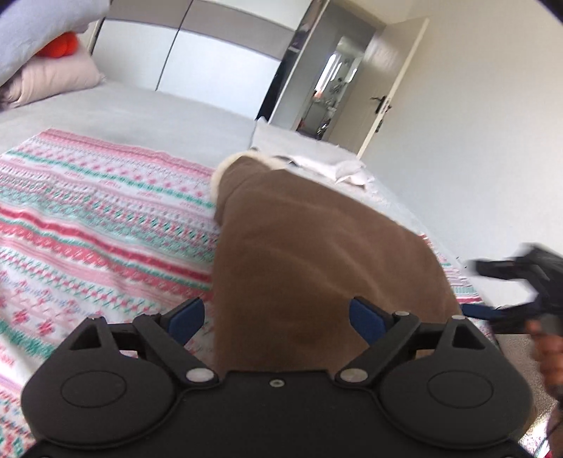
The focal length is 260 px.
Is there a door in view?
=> Yes, in the background.
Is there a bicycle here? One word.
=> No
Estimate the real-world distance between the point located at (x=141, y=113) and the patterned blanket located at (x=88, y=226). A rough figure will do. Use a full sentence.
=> Taking depth into account, the point located at (x=141, y=113) and the patterned blanket located at (x=88, y=226) are 66 cm apart.
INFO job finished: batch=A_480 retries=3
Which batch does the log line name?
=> The log line names batch A_480.
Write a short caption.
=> A gripper reaches toward a brown piece of fabric lying on a patterned cover.
